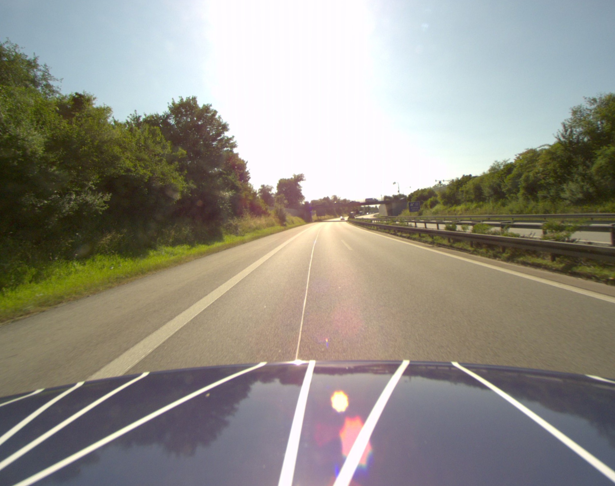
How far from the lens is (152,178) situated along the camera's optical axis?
15.8 m

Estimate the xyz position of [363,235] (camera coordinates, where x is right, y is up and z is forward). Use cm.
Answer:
(501, 75, 2478)

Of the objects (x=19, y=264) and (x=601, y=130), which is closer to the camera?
(x=19, y=264)

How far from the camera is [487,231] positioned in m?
10.9

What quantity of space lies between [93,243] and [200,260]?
14.2 ft

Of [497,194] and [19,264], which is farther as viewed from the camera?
[497,194]

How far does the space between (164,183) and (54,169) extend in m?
6.83

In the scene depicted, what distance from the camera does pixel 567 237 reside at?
7.58 m

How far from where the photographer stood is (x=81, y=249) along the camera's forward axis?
11.2 metres

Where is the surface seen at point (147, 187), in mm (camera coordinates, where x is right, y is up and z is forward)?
(-8996, 3174, 15632)

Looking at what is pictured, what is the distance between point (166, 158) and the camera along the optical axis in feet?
67.5

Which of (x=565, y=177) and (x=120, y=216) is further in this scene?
(x=565, y=177)

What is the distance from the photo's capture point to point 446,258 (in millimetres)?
10859

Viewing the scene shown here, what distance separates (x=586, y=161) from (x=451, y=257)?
25.0m

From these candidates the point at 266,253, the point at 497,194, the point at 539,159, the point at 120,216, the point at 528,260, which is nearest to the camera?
the point at 528,260

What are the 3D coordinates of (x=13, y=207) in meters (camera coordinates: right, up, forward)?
(-9.96, 1.22, 9.53)

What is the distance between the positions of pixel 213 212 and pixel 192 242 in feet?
25.4

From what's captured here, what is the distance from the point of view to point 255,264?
1045 cm

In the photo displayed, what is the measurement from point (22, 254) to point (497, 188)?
45.6 metres

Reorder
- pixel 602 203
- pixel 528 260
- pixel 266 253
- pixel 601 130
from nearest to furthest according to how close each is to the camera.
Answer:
1. pixel 528 260
2. pixel 266 253
3. pixel 602 203
4. pixel 601 130

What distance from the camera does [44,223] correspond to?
10.3 meters

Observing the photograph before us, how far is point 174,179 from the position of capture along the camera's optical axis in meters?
17.3

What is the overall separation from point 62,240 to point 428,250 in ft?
49.1
